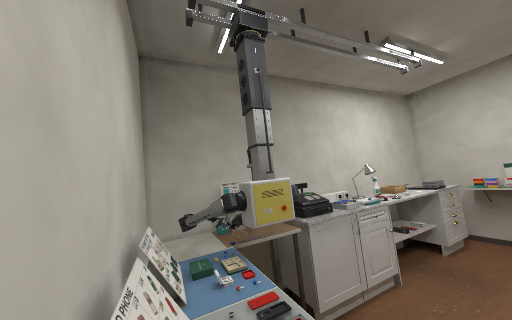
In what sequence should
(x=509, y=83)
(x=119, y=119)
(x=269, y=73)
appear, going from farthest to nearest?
(x=509, y=83)
(x=269, y=73)
(x=119, y=119)

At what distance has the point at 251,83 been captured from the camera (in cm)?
123.2

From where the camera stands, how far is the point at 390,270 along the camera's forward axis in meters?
2.025

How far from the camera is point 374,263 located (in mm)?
1942

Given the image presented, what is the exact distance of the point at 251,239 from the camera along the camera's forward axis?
4.955 feet

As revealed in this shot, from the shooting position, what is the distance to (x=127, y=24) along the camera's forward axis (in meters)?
1.278

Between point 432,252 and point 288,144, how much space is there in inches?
103.46

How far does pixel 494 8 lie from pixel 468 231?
307.8 cm

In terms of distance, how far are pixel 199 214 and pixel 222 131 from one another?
3.530ft

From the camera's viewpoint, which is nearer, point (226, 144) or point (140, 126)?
point (140, 126)

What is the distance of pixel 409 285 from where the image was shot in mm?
2081

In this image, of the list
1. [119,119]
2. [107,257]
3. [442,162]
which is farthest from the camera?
[442,162]

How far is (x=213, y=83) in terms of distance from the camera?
211.1 centimetres

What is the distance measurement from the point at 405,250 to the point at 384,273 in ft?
4.398

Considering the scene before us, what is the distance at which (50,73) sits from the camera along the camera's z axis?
337 mm

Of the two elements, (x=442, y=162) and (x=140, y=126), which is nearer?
(x=140, y=126)

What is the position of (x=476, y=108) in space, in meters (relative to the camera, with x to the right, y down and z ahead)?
(3.318, -0.775, 2.904)

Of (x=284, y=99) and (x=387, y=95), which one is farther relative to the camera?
(x=387, y=95)

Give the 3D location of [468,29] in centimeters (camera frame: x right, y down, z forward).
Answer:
(218.3, -134.1, 198.3)

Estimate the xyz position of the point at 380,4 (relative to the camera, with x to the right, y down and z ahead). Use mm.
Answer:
(1003, -1253, 1555)

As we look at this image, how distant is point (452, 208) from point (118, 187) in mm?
3899

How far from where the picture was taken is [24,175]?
0.260 m

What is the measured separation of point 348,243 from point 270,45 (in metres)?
2.062
